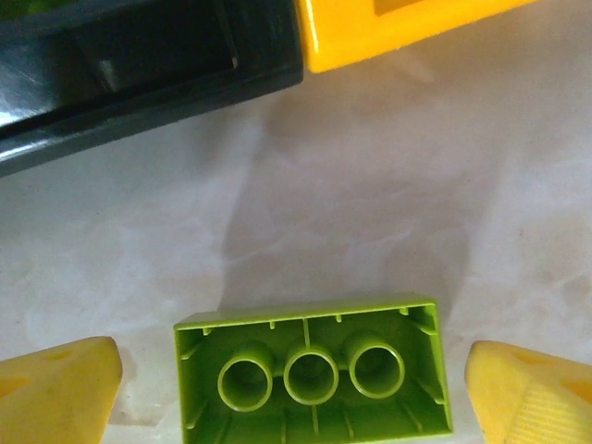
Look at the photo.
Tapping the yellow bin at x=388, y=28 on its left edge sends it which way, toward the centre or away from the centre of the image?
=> away from the centre
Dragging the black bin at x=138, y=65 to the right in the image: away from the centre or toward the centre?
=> toward the centre
